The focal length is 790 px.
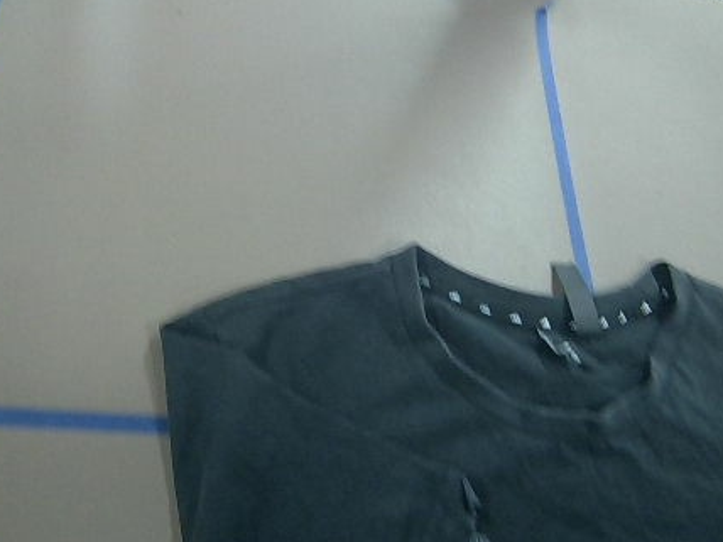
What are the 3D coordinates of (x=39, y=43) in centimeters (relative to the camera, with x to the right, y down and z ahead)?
(-20.7, -14.7, 49.7)

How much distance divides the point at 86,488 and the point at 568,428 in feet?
0.896

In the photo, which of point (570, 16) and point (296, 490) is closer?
point (296, 490)

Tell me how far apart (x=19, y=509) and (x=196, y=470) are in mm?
87

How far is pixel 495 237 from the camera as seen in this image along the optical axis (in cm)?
52.6

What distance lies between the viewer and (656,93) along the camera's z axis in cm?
62.8

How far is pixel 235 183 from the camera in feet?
1.612

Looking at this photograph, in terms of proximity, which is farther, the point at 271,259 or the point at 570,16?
the point at 570,16

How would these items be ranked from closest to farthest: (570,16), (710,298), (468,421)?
1. (468,421)
2. (710,298)
3. (570,16)

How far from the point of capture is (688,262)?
56.1 cm

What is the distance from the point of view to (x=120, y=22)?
0.521 m

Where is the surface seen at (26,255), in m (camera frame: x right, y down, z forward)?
(-0.189, -0.009, 0.435)

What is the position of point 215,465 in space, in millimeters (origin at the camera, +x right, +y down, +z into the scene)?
(-76, 101, 408)

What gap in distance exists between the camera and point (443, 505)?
1.418 feet

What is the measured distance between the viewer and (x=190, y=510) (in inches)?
15.65

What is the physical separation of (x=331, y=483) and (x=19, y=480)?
159mm

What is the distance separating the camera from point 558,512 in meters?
0.447

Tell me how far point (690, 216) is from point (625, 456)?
7.90 inches

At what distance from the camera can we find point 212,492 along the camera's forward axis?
0.401 metres

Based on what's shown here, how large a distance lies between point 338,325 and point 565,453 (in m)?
0.151

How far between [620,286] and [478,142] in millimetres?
138

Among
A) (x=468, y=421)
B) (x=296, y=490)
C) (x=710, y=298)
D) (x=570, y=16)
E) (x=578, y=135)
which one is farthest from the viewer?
(x=570, y=16)

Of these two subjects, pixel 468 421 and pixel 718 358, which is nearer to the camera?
pixel 468 421
